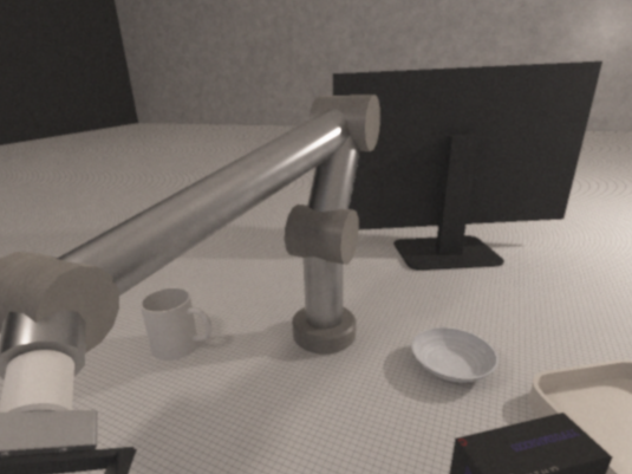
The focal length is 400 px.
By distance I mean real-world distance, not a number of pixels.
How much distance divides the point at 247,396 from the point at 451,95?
701 mm

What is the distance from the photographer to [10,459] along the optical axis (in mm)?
248

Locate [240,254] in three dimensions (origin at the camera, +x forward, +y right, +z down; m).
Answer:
(1.009, -0.193, 0.045)

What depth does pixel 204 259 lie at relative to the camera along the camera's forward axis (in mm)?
987

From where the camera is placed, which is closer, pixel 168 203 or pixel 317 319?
pixel 168 203

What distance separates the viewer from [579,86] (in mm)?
864

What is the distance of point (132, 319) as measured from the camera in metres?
0.742

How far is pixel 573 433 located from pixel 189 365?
0.511 m

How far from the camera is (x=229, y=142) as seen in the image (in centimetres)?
272.7

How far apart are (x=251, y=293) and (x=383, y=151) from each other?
1.359 ft

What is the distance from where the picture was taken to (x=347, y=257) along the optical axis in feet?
1.975

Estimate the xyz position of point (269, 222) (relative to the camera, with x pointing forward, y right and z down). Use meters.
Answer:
(1.223, -0.142, -0.043)

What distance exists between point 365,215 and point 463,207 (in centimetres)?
21.6

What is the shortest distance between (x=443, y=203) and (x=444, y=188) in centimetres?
3.4

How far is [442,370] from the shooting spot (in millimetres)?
597

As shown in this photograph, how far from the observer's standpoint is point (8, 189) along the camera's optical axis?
170.4cm

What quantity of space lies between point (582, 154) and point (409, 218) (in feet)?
5.041

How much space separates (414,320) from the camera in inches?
28.53

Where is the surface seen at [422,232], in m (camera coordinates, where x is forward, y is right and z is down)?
(1.120, 0.292, -0.012)
